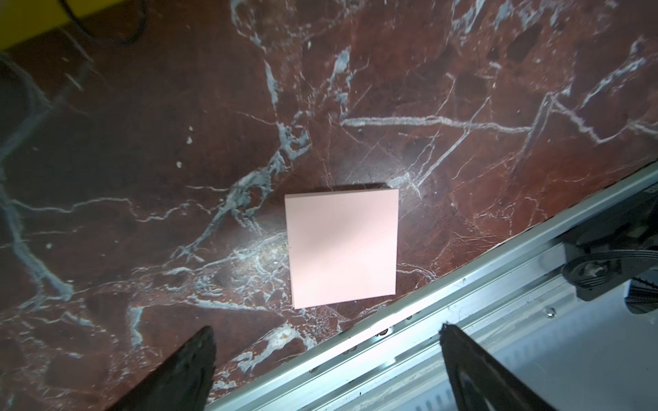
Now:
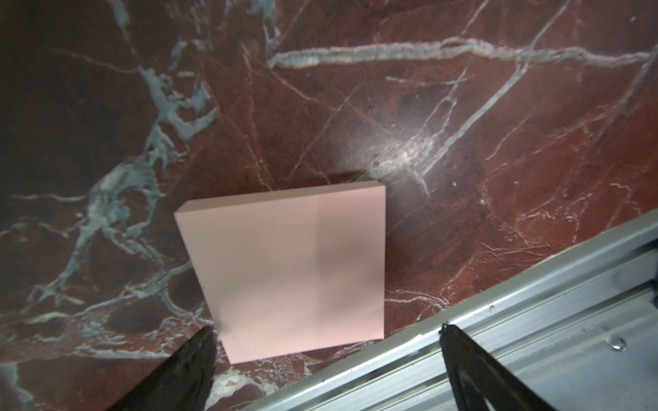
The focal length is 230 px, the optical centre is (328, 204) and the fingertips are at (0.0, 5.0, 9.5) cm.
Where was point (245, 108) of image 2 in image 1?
[325, 145]
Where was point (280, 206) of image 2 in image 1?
[341, 198]
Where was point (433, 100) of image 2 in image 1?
[422, 145]
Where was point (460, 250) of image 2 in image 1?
[441, 236]
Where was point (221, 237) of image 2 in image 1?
[307, 214]
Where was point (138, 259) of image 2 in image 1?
[247, 231]
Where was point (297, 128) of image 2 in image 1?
[351, 157]
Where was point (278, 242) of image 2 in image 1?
[337, 220]
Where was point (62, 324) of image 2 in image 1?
[185, 277]
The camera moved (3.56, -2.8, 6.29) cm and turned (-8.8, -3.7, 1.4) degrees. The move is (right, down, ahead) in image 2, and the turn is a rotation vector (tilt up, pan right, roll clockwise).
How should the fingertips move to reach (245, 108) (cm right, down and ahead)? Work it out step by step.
Same point in image 1: (325, 145)
Lens distortion: small
Corrected for the turn = (325, 145) rotated by (8.8, 3.7, -1.4) degrees = (338, 105)
Shift in x = 338 - 245 = 93 px
Pixels from centre = 338 - 328 = 10 px
Depth = (focal length · move right - pixels from centre · move ahead) / shift = (230 · 3.56 - 10 · 6.29) / 93 = (818.8 - 62.9) / 93 = 755.9 / 93 = 8.1 cm
Right of the camera ≈ -2.9 cm
Down from the camera ≈ -3.2 cm
Offset = (right, down, depth) - fingertips = (-2.9, -3.2, 8.1) - (0.0, 5.0, 9.5) = (-2.9, -8.2, -1.4) cm
Between the fingers? no
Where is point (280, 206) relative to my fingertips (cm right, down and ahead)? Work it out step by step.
Same point in image 1: (341, 198)
Lens distortion: small
Corrected for the turn = (341, 198) rotated by (8.8, 3.7, -1.4) degrees = (356, 162)
Shift in x = 356 - 280 = 76 px
Pixels from centre = 356 - 328 = 28 px
Depth = (focal length · move right - pixels from centre · move ahead) / shift = (230 · 3.56 - 28 · 6.29) / 76 = (818.8 - 176.12) / 76 = 642.68 / 76 = 8.5 cm
Right of the camera = (x - centre x) · depth / focal length = (280 - 328) · 8.5 / 230 = -1.8 cm
Down from the camera = (y - centre y) · depth / focal length = (206 - 204) · 8.5 / 230 = 0.1 cm
Offset = (right, down, depth) - fingertips = (-1.8, 0.1, 8.5) - (0.0, 5.0, 9.5) = (-1.8, -4.9, -1.0) cm
Between the fingers? no
